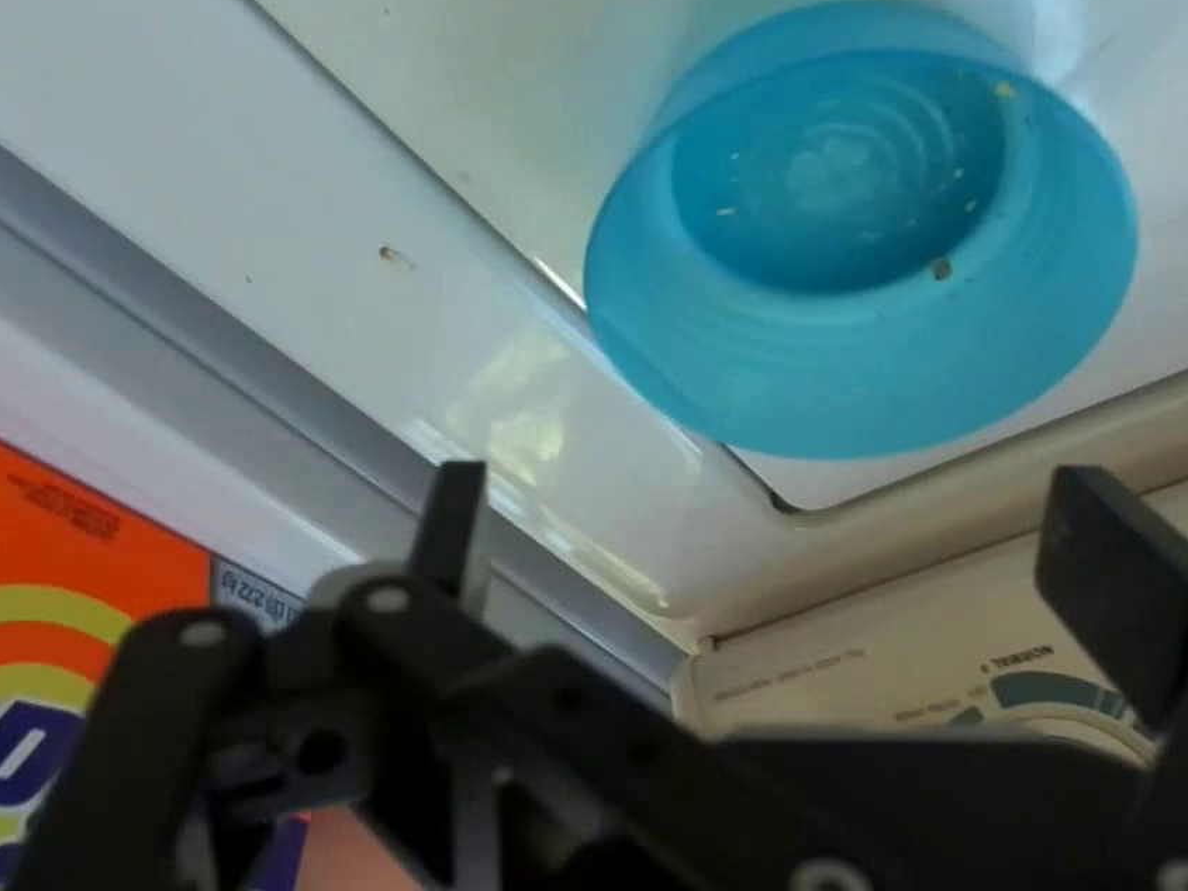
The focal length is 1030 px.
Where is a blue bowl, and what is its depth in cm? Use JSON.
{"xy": [855, 358], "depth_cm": 29.8}
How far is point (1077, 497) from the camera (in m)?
0.151
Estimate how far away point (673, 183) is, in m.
0.271
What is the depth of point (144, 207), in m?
0.292
